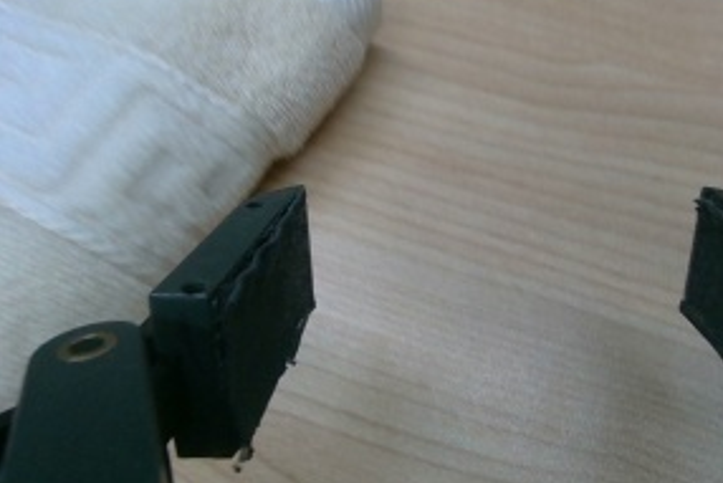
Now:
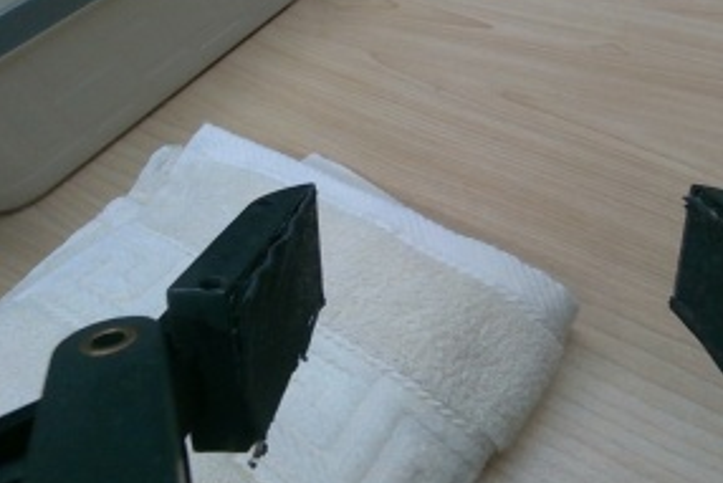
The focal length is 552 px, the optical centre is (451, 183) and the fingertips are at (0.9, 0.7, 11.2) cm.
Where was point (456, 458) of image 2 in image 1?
[219, 145]
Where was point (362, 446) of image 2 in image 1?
[84, 121]
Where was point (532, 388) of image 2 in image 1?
[318, 73]
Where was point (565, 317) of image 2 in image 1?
[361, 7]
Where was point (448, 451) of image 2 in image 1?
[207, 134]
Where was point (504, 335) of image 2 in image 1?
[278, 12]
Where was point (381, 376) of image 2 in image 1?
[113, 52]
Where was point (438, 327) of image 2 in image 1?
out of view
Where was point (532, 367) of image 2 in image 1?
[316, 50]
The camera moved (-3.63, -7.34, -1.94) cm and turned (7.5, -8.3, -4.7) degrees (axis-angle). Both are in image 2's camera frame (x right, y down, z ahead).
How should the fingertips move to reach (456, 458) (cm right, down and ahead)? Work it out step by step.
Match in image 1: (219, 145)
Lens distortion: small
Without the rotation = (219, 145) rotated by (-7.5, 8.3, 4.7) degrees = (309, 203)
Disparity in y = 203 - 458 = -255 px
Pixels from centre = 203 - 183 = 20 px
Depth = (focal length × move down - pixels from centre × move ahead) / disparity = (552 × (-7.34) - 20 × (-1.94)) / (-255) = (-4051.68 - (-38.8)) / (-255) = -4012.88 / (-255) = 15.7 cm
Right of the camera = (x - centre x) × depth / focal length = (456 - 451) × 15.7 / 552 = 0.1 cm
Down from the camera = (y - centre y) × depth / focal length = (458 - 183) × 15.7 / 552 = 7.8 cm
Offset = (right, down, depth) - fingertips = (0.1, 7.8, 15.7) - (0.9, 0.7, 11.2) = (-0.8, 7.1, 4.5) cm
Between the fingers? no
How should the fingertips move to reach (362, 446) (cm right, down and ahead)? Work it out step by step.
Match in image 1: (84, 121)
Lens distortion: small
Without the rotation = (84, 121) rotated by (-7.5, 8.3, 4.7) degrees = (195, 171)
Disparity in y = 171 - 446 = -275 px
Pixels from centre = 171 - 183 = -12 px
Depth = (focal length × move down - pixels from centre × move ahead) / disparity = (552 × (-7.34) - (-12) × (-1.94)) / (-275) = (-4051.68 - 23.28) / (-275) = -4074.96 / (-275) = 14.8 cm
Right of the camera = (x - centre x) × depth / focal length = (362 - 451) × 14.8 / 552 = -2.4 cm
Down from the camera = (y - centre y) × depth / focal length = (446 - 183) × 14.8 / 552 = 7.1 cm
Offset = (right, down, depth) - fingertips = (-2.4, 7.1, 14.8) - (0.9, 0.7, 11.2) = (-3.3, 6.4, 3.6) cm
Between the fingers? no
